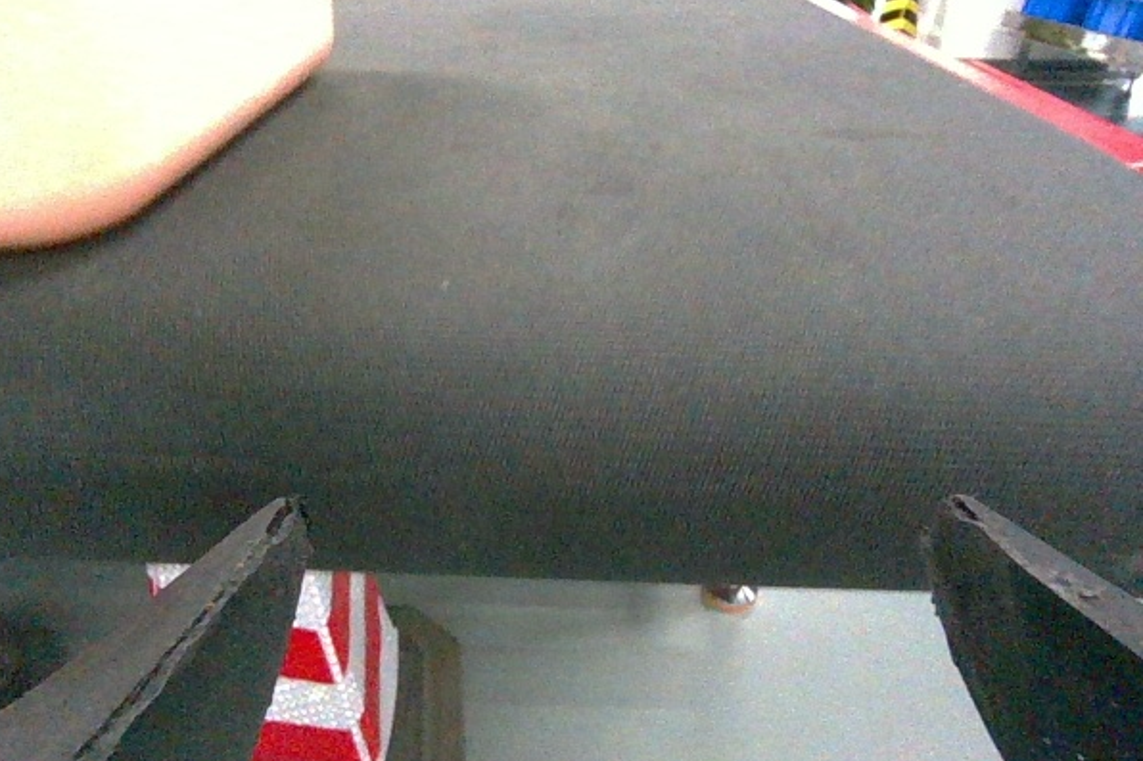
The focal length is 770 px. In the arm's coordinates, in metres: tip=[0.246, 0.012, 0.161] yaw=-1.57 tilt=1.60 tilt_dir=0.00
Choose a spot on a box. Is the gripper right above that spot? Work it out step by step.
Box: pixel (114, 18)
Spot straight below the gripper: (598, 695)
Error right in the image ≈ -0.138 m
Error up in the image ≈ 0.165 m
Image right, in the arm's axes = (cos(yaw), sin(yaw)) = (cos(-1.57), sin(-1.57)) = (0.001, -1.000)
Image up, in the arm's axes = (-sin(yaw), cos(yaw)) = (1.000, 0.001)
Move = error right * image right + error up * image up = -0.138 * (0.001, -1.000) + 0.165 * (1.000, 0.001) = (0.165, 0.138) m
New position = tip + move = (0.246, 0.012) + (0.165, 0.138) = (0.411, 0.150) m
Length of the move = sqrt(0.165^2 + 0.138^2) = 0.215 m
Lined up (within 0.02 m)? 0.215 >= 0.02, so no
